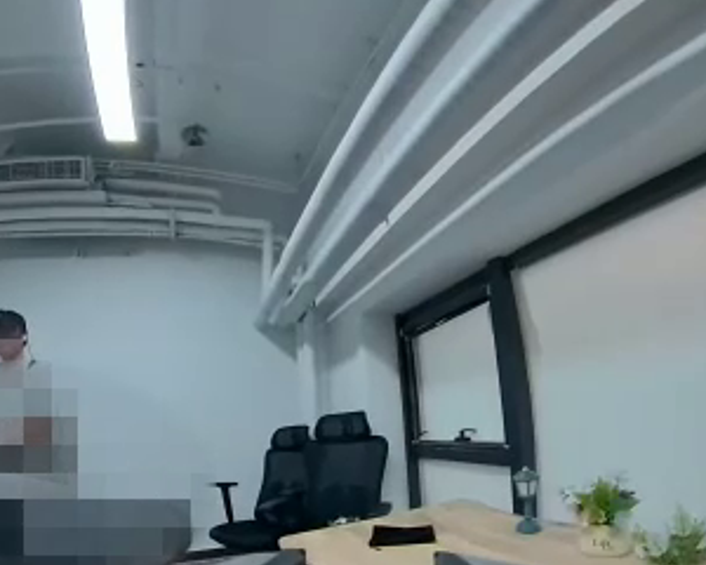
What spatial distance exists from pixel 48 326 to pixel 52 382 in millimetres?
455

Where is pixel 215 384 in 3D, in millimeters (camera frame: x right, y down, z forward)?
(-1124, 787, 2668)

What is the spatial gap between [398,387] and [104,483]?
2.291 meters

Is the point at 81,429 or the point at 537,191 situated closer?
the point at 537,191

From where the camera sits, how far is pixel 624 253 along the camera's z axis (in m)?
1.098

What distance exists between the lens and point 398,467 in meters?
1.984

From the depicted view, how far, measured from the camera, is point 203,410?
254.2 cm

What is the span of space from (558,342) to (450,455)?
88.3 centimetres

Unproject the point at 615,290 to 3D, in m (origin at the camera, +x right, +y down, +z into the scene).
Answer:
(0.933, -0.015, 1.110)

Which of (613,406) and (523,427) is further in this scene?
(523,427)

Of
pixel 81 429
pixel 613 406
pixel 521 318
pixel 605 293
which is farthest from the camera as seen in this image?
pixel 81 429

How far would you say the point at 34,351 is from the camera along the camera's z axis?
218.5cm

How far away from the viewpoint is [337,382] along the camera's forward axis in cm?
258.1

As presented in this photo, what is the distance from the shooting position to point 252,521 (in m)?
1.806

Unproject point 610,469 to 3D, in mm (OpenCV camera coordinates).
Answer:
(937, 617, 967)

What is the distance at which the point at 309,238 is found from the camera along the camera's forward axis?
5.803ft

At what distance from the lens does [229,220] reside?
9.298 feet

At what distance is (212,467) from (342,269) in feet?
5.957

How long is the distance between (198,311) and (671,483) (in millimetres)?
3146

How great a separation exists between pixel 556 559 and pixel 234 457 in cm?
250.0

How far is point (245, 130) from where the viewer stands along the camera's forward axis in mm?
2670

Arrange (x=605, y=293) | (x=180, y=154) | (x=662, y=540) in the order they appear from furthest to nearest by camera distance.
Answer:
(x=180, y=154) > (x=605, y=293) > (x=662, y=540)

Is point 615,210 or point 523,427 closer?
point 615,210
